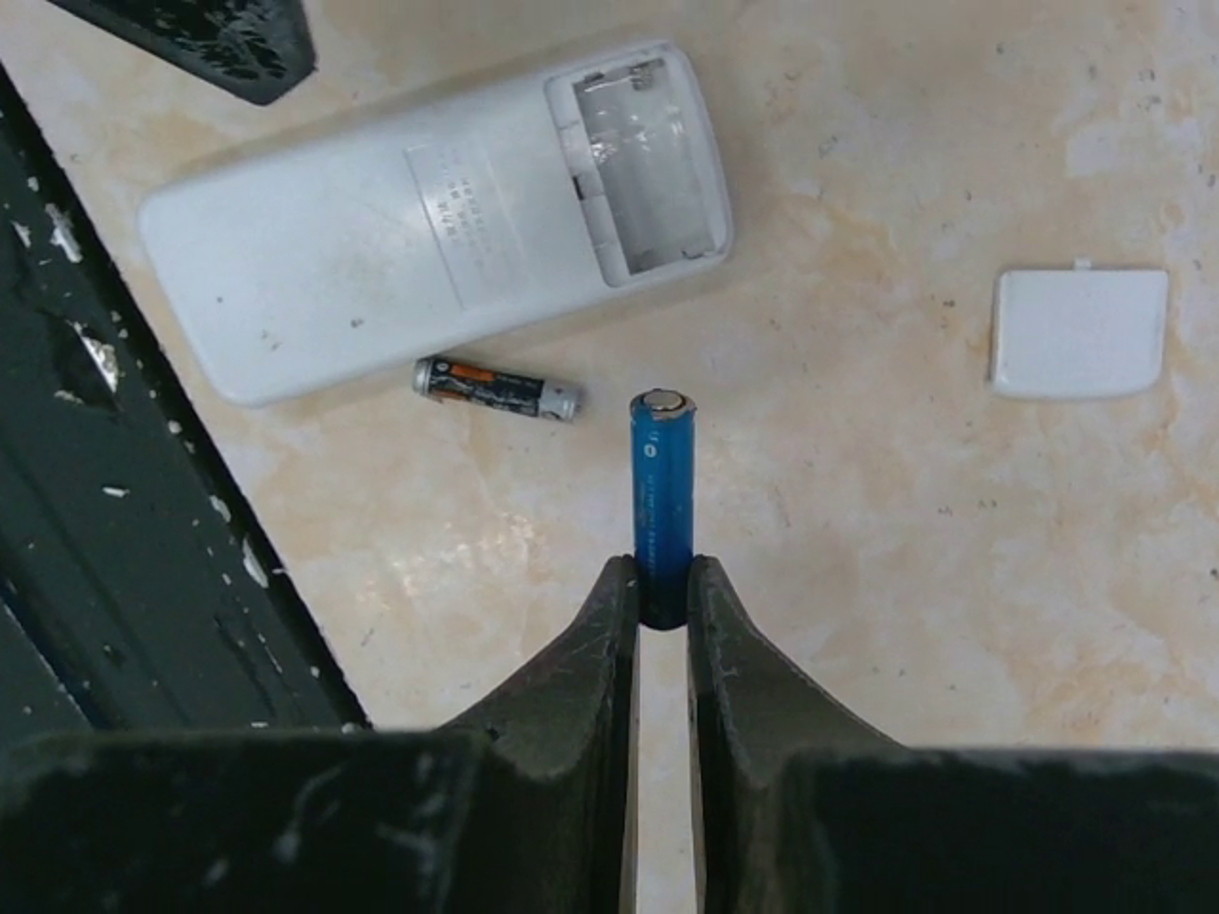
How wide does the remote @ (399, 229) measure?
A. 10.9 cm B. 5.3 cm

B

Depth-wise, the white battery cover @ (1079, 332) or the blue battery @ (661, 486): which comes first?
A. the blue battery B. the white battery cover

A

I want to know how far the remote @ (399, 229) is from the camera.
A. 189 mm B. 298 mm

A

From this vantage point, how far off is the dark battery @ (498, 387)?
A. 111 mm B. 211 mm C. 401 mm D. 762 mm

B

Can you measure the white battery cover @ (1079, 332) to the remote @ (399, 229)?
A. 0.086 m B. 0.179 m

B

